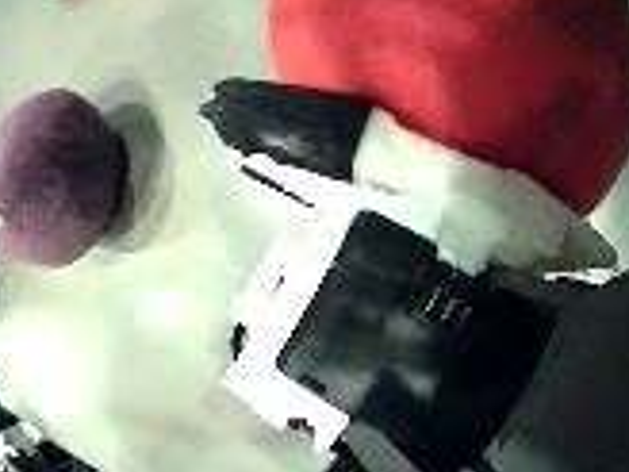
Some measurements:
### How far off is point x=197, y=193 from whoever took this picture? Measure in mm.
126 millimetres

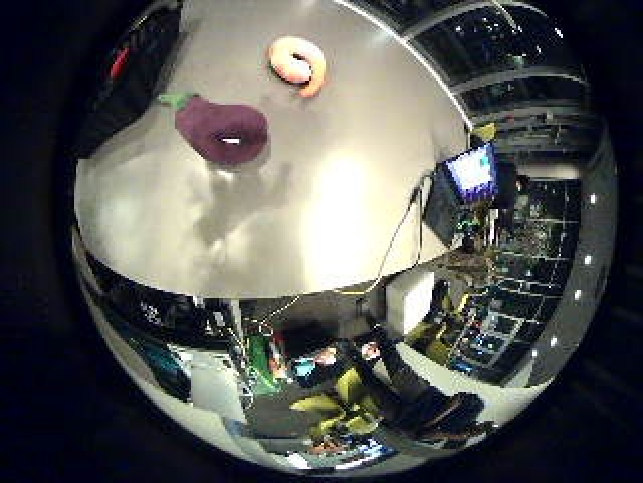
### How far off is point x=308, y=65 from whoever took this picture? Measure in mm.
227 millimetres

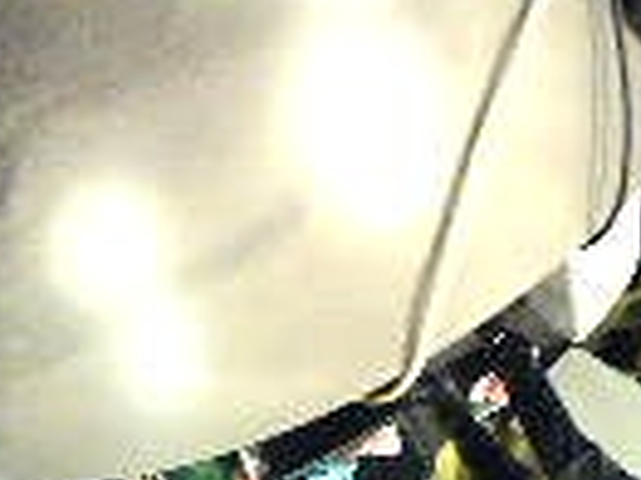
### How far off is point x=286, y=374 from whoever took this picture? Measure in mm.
162 millimetres

